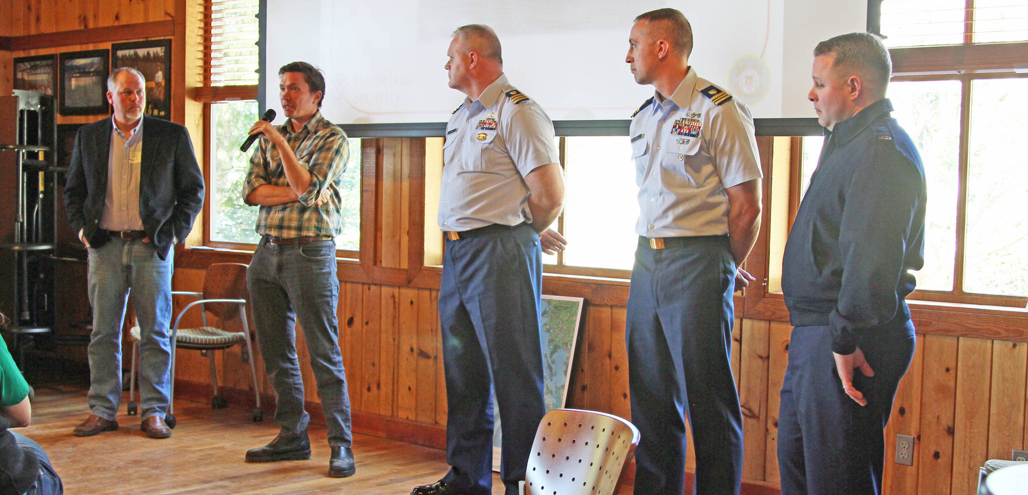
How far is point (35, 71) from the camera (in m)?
5.371
